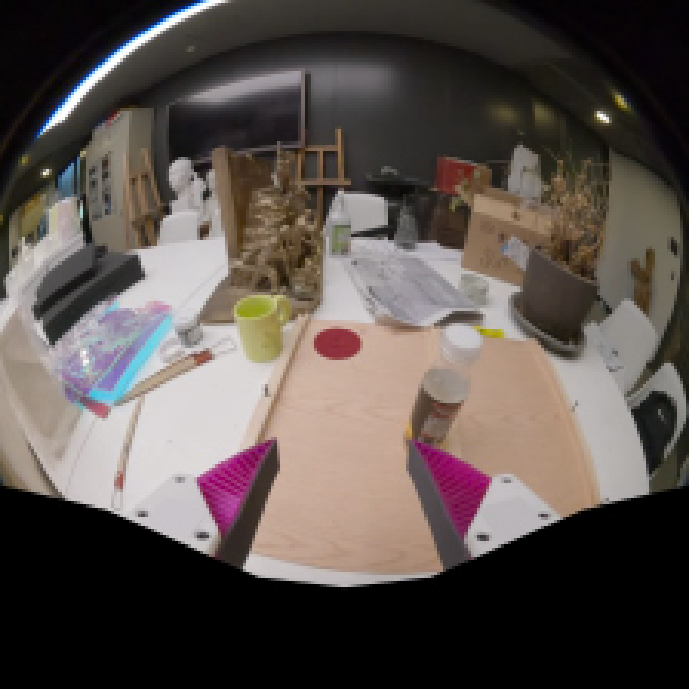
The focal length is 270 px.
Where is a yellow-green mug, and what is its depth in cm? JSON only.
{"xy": [262, 339], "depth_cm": 46.3}
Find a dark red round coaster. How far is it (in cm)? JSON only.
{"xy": [336, 342], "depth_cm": 54.3}
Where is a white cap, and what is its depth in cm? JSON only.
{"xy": [459, 342], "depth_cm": 24.8}
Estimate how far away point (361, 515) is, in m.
0.286
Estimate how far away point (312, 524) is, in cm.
27.3
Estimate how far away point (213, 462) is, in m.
0.327
